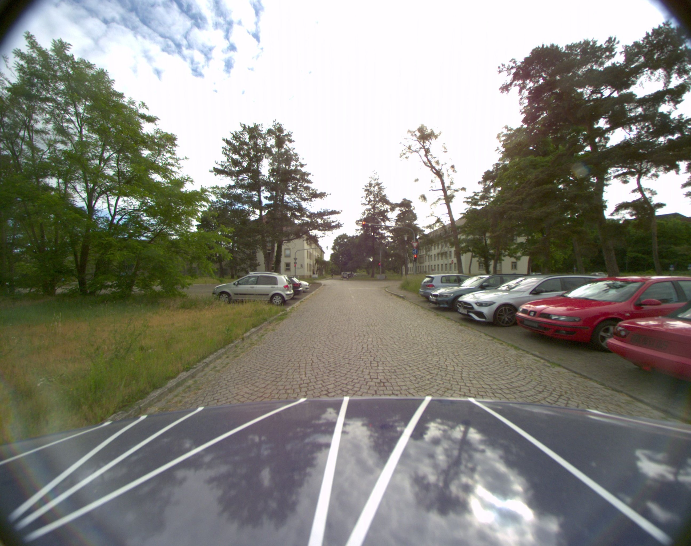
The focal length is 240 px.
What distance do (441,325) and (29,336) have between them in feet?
36.1

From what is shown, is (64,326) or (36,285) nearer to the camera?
(64,326)

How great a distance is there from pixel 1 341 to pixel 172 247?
761 centimetres

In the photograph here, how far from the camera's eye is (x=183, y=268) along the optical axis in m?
13.3

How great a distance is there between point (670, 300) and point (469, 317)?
3880 millimetres

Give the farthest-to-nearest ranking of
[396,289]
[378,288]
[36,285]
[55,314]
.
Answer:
[378,288] → [396,289] → [36,285] → [55,314]

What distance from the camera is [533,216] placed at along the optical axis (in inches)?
471

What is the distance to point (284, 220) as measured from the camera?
30.2 metres

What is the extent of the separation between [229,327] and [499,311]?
768 cm

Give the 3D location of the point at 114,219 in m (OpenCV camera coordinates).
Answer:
(-10.25, -2.48, 10.72)

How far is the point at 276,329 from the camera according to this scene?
7.55 meters

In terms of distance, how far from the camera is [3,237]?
10.4 meters

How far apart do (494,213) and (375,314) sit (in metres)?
8.93

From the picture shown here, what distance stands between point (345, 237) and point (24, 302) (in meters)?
62.6

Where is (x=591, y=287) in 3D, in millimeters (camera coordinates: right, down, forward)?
(5883, 275, 5824)

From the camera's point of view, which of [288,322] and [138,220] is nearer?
[288,322]

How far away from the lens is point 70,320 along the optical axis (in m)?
7.39

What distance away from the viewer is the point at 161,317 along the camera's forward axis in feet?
27.8

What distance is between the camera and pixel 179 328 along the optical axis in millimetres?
7065

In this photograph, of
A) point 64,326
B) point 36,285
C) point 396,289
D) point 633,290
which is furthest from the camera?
point 396,289

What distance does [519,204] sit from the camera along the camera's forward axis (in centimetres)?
1298

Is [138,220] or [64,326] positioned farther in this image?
[138,220]

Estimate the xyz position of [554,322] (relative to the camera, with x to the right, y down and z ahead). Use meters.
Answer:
(4.29, 0.96, 5.00)
